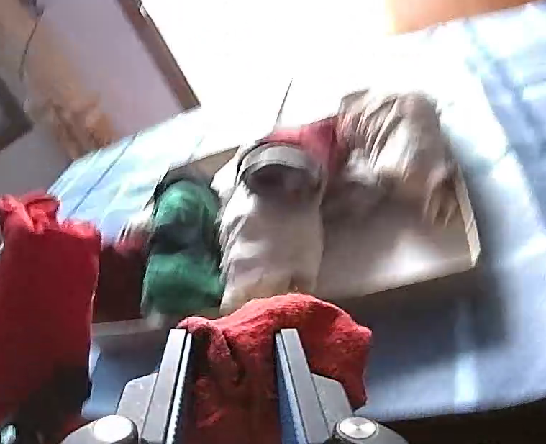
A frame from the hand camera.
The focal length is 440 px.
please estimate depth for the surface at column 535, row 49 44.5 centimeters.
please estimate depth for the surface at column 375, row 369 23.7 centimeters.
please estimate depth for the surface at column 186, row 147 64.6 centimeters.
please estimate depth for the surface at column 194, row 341 11.3 centimeters.
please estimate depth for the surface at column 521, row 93 38.7 centimeters.
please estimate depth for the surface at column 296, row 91 63.7 centimeters.
